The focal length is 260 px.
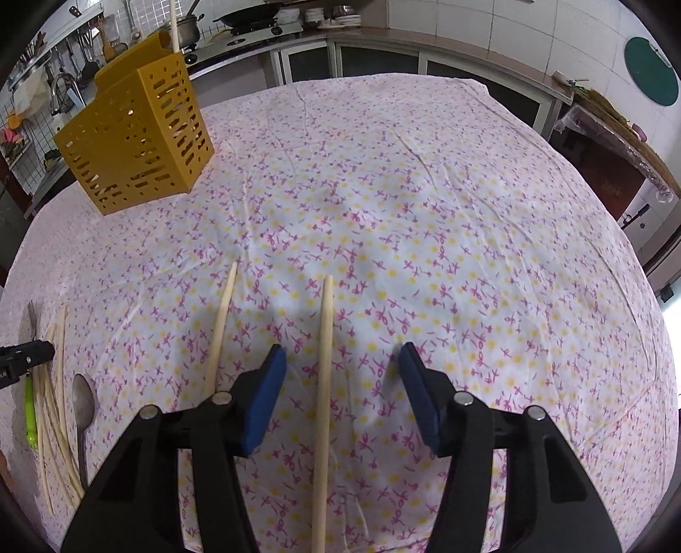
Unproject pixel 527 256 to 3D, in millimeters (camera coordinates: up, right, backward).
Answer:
(16, 127, -146)

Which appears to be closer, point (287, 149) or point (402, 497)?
point (402, 497)

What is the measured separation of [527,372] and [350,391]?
0.10m

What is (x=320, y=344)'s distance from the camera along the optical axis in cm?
12.7

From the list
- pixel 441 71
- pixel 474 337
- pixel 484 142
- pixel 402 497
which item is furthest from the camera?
pixel 441 71

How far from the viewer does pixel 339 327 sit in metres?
0.13

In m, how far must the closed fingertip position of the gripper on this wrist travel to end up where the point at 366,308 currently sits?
0.03

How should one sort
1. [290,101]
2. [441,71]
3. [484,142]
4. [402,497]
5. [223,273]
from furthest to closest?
[441,71] → [290,101] → [484,142] → [223,273] → [402,497]

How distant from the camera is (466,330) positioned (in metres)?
0.13

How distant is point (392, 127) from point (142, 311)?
10.81 inches

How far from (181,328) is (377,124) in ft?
0.83

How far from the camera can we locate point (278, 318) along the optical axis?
13.6cm

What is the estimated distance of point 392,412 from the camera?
0.11 m

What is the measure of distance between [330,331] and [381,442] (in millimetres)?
61

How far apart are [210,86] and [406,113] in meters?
1.00

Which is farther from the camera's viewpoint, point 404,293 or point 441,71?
point 441,71

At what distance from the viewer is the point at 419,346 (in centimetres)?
12.4

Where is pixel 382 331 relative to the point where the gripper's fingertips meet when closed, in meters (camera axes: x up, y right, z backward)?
(0.010, 0.020, 0.000)

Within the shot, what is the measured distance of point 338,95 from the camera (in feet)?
0.95

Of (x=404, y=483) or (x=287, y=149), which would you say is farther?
(x=287, y=149)

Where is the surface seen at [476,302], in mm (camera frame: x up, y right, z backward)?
(-13, 76, -133)

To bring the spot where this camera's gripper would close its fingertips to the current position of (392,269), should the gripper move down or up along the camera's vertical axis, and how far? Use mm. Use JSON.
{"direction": "up", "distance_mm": 42}

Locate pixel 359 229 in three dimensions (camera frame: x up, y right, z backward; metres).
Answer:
(0.031, 0.011, -0.162)

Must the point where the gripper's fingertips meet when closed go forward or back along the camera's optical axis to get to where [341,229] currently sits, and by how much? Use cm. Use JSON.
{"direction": "forward", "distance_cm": 3.5}

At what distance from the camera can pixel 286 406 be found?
0.11 metres

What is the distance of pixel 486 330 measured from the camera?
0.12 m

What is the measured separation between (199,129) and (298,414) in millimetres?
270
